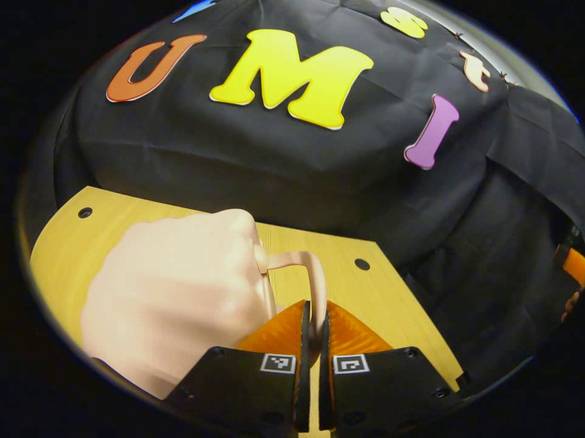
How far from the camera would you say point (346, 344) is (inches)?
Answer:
3 inches
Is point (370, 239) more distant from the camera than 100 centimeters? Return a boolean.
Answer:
false
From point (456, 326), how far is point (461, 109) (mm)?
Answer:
1011 millimeters
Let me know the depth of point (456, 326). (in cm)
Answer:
48 centimeters
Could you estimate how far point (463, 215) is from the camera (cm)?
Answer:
57 centimeters
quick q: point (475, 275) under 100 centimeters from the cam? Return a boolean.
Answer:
true
